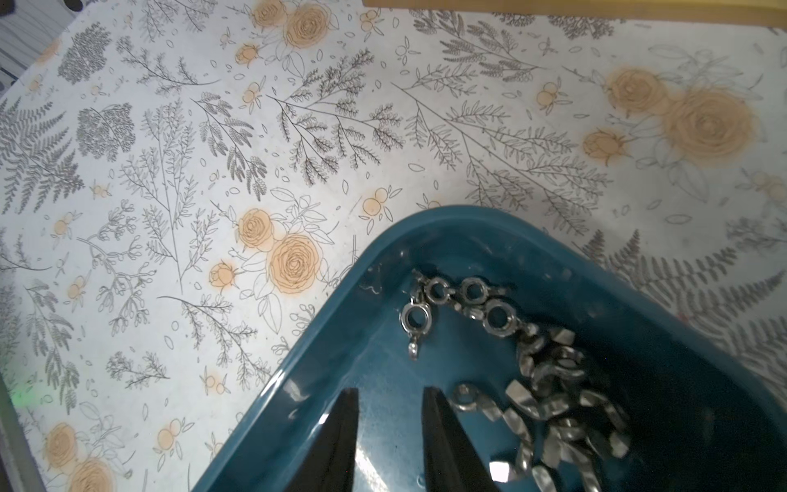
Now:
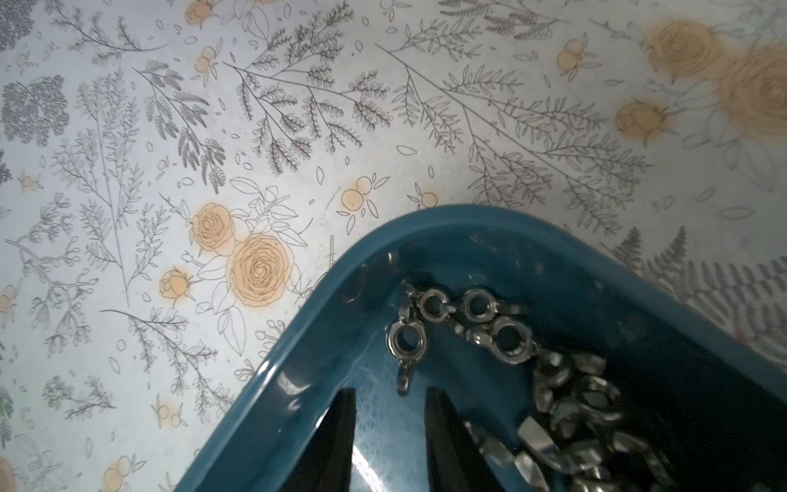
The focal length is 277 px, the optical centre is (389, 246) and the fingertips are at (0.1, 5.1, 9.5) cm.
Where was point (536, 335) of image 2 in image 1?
[520, 313]
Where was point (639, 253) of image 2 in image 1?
[602, 250]
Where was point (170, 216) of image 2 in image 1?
[219, 219]
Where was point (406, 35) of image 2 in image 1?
[416, 76]
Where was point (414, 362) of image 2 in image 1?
[421, 336]
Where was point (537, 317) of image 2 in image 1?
[520, 300]
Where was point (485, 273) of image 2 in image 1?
[480, 265]
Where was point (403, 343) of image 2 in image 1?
[413, 321]
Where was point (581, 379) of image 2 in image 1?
[555, 349]
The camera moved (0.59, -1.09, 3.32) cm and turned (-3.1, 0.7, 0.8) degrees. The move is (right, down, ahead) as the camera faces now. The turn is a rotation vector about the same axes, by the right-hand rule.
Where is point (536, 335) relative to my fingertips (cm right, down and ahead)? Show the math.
In image 1: (520, 313)
Lens distortion: small
Corrected for the turn = (520, 313) rotated by (3.1, -0.7, -0.8) degrees = (515, 295)
Disparity in y = 295 - 335 = -40 px
Pixels from centre = 295 - 246 = 49 px
Depth = (focal length * move down - pixels from centre * move ahead) / disparity = (277 * (-1.09) - 49 * 3.32) / (-40) = (-301.93 - 162.68) / (-40) = -464.61 / (-40) = 11.6 cm
Right of the camera ≈ 6.2 cm
Down from the camera ≈ 3.5 cm
From the fingertips = (right, down, depth) - fingertips = (6.2, 3.5, 11.6) - (0.1, 5.1, 9.5) = (6.1, -1.6, 2.1) cm
Between the fingers? no
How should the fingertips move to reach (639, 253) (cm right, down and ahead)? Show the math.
In image 1: (602, 250)
Lens distortion: small
Corrected for the turn = (602, 250) rotated by (3.1, -0.7, -0.8) degrees = (597, 232)
Disparity in x = 597 - 639 = -42 px
Pixels from centre = 597 - 389 = 208 px
Depth = (focal length * move right - pixels from centre * move ahead) / disparity = (277 * 0.59 - 208 * 3.32) / (-42) = (163.43 - 690.56) / (-42) = -527.13 / (-42) = 12.6 cm
Right of the camera = (x - centre x) * depth / focal length = (639 - 389) * 12.6 / 277 = 11.4 cm
Down from the camera = (y - centre y) * depth / focal length = (253 - 246) * 12.6 / 277 = 0.3 cm
From the fingertips = (right, down, depth) - fingertips = (11.4, 0.3, 12.6) - (0.1, 5.1, 9.5) = (11.3, -4.8, 3.1) cm
Between the fingers? no
